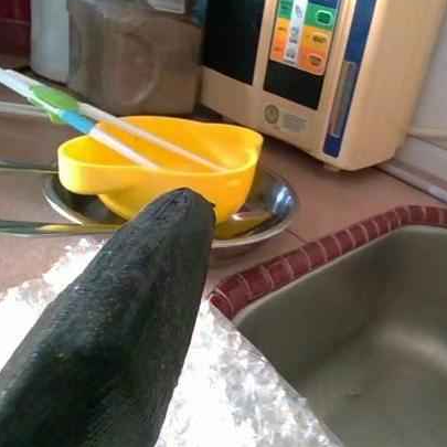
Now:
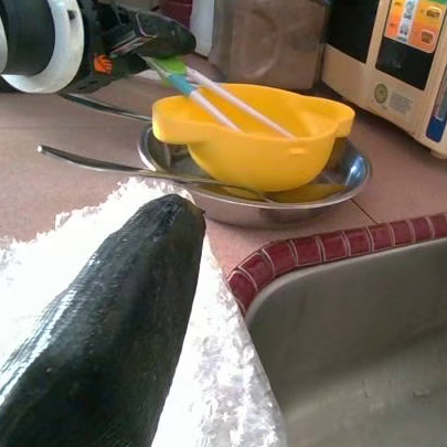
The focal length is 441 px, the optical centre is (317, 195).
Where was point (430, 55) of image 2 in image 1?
[321, 77]
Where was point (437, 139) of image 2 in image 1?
[335, 154]
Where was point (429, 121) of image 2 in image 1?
[326, 139]
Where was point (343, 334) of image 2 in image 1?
[287, 356]
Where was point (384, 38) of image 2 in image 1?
[270, 61]
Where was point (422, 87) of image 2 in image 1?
[314, 107]
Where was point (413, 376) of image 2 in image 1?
[344, 379]
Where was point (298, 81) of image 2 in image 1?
[179, 105]
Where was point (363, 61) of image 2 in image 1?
[249, 83]
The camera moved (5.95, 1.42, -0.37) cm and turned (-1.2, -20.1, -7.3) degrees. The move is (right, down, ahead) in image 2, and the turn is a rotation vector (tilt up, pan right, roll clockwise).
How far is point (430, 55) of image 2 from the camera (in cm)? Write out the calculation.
Same point in image 1: (321, 77)
Lens distortion: small
Corrected for the turn = (321, 77) rotated by (1.2, 20.1, 7.3) degrees = (501, 70)
Shift in x = 501 - 430 = 71 px
Pixels from centre = 501 - 317 = 184 px
Depth = (focal length * move right - pixels from centre * move ahead) / shift = (441 * 5.95 - 184 * (-0.37)) / 71 = (2623.95 - (-68.08)) / 71 = 2692.03 / 71 = 37.9 cm
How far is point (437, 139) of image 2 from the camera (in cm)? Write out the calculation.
Same point in image 1: (335, 154)
Lens distortion: small
Corrected for the turn = (335, 154) rotated by (1.2, 20.1, 7.3) degrees = (505, 154)
Shift in x = 505 - 437 = 68 px
Pixels from centre = 505 - 317 = 188 px
Depth = (focal length * move right - pixels from centre * move ahead) / shift = (441 * 5.95 - 188 * (-0.37)) / 68 = (2623.95 - (-69.56)) / 68 = 2693.51 / 68 = 39.6 cm
